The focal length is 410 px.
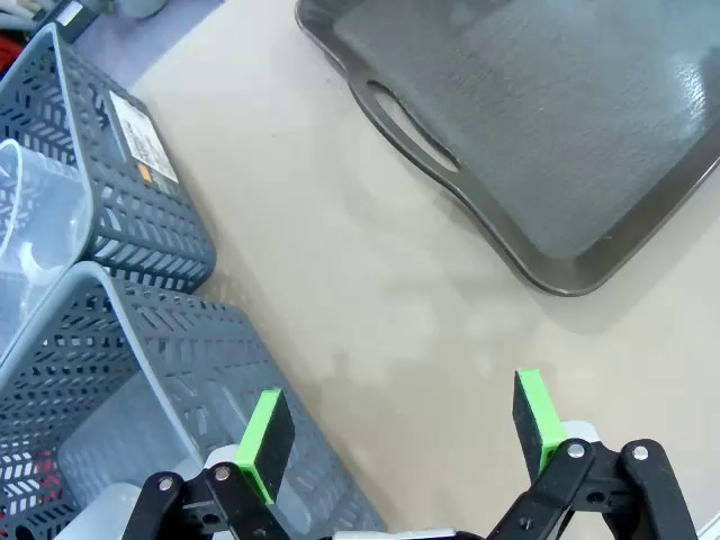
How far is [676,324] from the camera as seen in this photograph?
206 millimetres

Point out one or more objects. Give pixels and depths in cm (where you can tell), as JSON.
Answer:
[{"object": "white label", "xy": [141, 140], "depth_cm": 25.8}, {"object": "clear vessel", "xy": [34, 225]}]

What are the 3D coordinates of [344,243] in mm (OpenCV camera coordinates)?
(-12, -21, 261)

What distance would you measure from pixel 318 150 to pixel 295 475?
20.4 cm

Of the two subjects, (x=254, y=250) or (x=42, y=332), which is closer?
(x=42, y=332)

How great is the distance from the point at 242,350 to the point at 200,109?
205 millimetres

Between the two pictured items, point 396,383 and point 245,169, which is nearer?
point 396,383

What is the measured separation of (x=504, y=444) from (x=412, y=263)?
0.414ft

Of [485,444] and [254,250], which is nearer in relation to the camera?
[485,444]

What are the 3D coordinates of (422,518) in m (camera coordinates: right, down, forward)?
(0.038, 0.156, 0.231)

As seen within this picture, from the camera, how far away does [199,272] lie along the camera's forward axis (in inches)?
10.41

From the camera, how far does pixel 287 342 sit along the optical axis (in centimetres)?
26.3

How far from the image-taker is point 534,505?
77mm

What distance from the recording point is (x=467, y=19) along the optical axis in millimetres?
251

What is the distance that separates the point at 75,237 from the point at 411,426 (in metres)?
0.265

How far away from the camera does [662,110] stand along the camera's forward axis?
21.3 centimetres

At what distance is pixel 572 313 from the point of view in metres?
0.224

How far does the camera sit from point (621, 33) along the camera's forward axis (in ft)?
0.730
